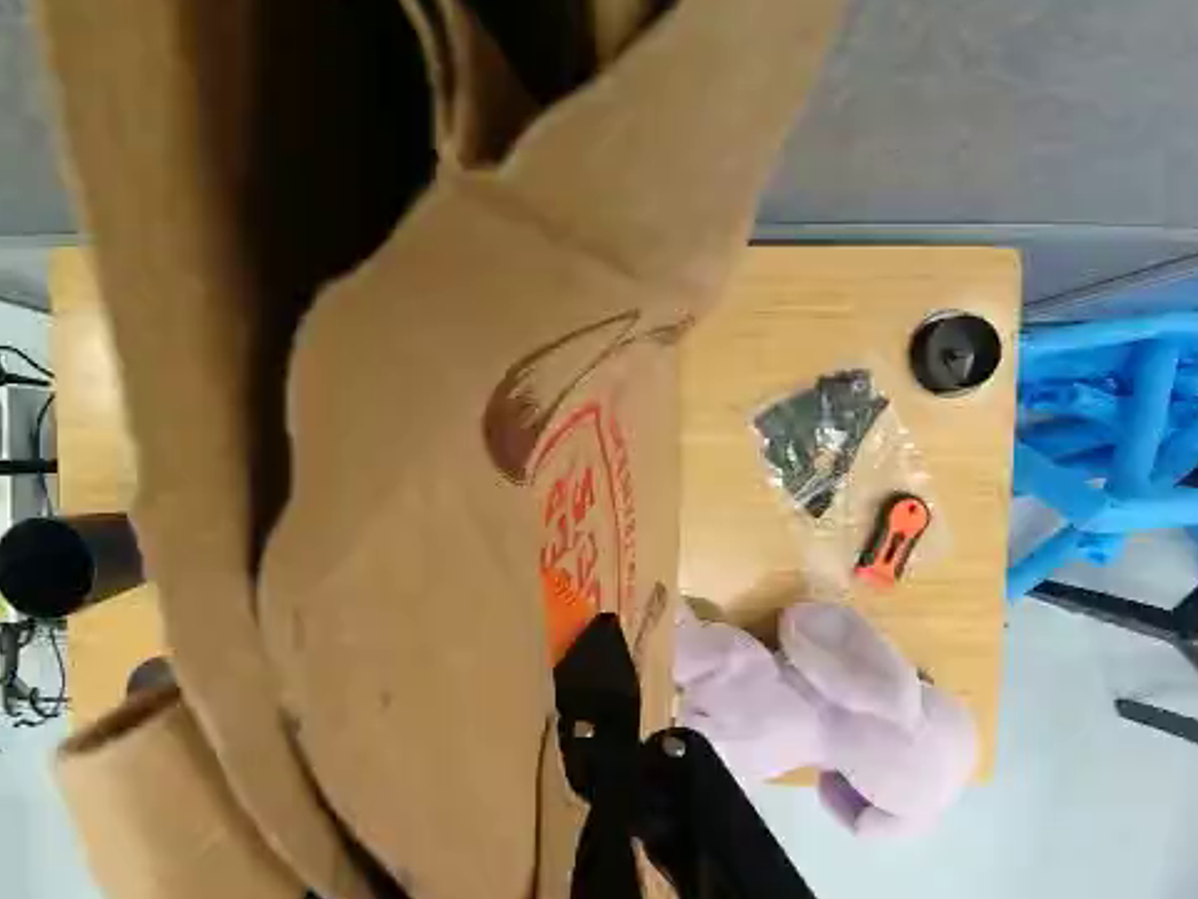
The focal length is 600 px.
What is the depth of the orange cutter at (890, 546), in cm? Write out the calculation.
Actual size ≈ 10.4 cm
Edges: (872, 583), (915, 496)
Size in pixels = √((915 - 872)² + (583 - 496)²) = 97 px
Distance = focal length · actual size / size in pixels = 600 · 10.4 / 97 = 64.3 cm
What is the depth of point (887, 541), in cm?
63.8
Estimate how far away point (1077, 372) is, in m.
1.17
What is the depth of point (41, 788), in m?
1.39
